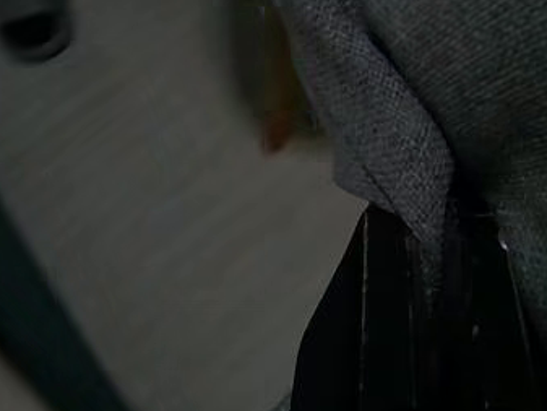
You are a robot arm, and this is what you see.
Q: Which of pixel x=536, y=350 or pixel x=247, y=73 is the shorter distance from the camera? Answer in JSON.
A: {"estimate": "pixel x=536, y=350"}
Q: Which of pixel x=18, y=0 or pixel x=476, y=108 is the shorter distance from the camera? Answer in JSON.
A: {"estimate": "pixel x=476, y=108"}
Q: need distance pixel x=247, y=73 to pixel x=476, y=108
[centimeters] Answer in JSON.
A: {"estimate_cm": 77.6}
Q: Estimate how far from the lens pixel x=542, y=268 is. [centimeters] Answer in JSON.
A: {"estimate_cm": 7.9}
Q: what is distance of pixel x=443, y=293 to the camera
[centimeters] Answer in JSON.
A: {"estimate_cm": 8.4}
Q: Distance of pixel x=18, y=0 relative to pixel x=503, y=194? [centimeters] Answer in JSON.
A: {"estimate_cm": 98.2}
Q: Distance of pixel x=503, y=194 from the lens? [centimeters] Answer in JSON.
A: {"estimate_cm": 8.5}
